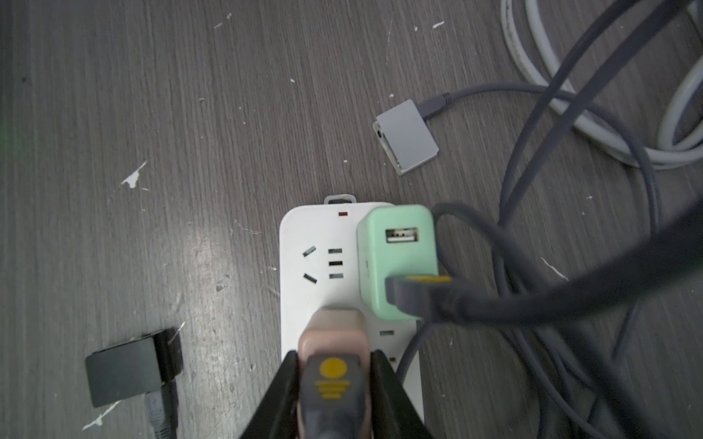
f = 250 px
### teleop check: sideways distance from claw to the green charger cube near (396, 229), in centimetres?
right: 2.1

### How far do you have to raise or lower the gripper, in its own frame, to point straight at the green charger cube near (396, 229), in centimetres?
up: 4.4

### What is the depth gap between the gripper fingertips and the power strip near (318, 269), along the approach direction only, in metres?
0.040

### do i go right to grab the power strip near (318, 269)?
No.

